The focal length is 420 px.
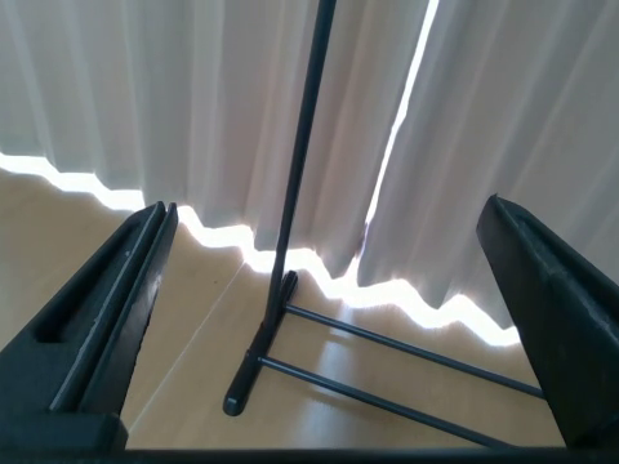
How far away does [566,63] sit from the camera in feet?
2.31

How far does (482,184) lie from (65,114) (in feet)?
3.41

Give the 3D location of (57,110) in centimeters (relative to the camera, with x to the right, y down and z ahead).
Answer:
(-66.5, -32.2, 107.8)

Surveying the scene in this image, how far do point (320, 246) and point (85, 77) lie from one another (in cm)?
70.0

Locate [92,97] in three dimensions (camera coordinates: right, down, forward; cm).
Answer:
(-53.2, -33.1, 100.4)

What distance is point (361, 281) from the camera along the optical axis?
1.05 metres

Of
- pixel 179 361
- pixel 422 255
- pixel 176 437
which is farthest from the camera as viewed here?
pixel 422 255

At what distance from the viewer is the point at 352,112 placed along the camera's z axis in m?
0.87

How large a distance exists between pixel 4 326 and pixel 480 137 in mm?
1019

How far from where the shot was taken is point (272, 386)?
82.6 centimetres

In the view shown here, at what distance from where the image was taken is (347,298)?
105.0 cm

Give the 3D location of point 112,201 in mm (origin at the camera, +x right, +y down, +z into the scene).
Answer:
(-561, -88, 1174)

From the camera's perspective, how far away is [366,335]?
956mm

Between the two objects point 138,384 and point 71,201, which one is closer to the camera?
point 138,384

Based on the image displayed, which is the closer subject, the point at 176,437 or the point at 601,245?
the point at 176,437

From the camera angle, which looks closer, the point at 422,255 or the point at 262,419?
the point at 262,419

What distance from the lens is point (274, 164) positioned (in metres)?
0.96

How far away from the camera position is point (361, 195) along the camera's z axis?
3.068ft

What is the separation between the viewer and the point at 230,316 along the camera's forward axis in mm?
938

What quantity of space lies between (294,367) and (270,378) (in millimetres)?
53

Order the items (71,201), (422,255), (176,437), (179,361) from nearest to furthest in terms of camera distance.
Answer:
(176,437), (179,361), (422,255), (71,201)

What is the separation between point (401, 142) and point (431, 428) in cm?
56.3

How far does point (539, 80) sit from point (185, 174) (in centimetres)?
82.4
